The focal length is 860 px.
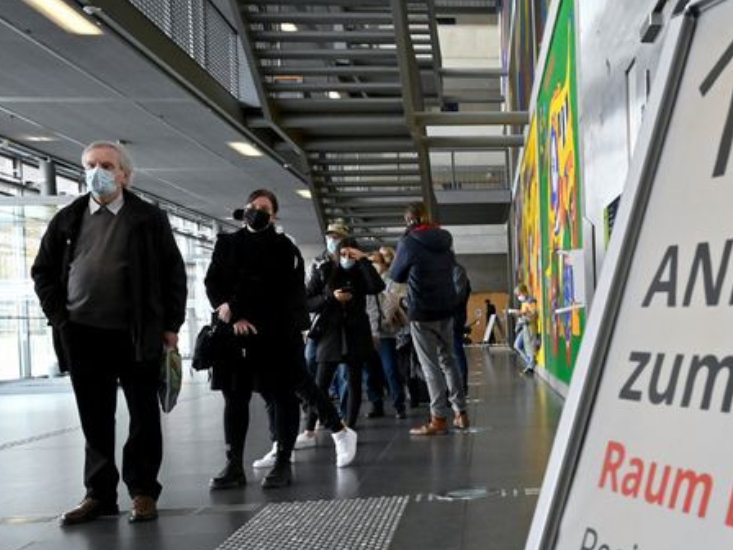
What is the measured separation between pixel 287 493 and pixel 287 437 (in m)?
0.40

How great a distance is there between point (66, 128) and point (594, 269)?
8367 mm

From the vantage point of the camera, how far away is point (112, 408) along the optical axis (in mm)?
3894

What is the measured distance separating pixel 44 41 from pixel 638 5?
626 cm

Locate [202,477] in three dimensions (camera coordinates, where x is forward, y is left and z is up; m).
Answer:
(4.81, 0.88, -1.11)

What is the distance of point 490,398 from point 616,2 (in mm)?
5345

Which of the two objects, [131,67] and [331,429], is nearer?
[331,429]

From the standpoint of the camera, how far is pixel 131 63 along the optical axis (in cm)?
867

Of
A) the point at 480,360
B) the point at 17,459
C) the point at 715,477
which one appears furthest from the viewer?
the point at 480,360

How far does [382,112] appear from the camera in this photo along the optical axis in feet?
33.4

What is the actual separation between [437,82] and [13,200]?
18.9ft

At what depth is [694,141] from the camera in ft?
2.95

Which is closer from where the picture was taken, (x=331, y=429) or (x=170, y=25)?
(x=331, y=429)

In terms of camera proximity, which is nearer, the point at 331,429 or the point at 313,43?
the point at 331,429

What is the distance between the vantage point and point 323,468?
4.83 metres

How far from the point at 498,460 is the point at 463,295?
5.56ft

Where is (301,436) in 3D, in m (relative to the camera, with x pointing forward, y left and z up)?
(6.32, 0.45, -1.18)

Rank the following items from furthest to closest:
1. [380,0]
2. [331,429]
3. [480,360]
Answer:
[480,360], [380,0], [331,429]

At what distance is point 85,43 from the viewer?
8.27 m

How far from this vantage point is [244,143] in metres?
11.7

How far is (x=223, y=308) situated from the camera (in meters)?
4.43

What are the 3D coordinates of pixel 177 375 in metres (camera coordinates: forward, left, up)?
(3.93, 0.81, -0.45)

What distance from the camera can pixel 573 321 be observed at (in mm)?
6236
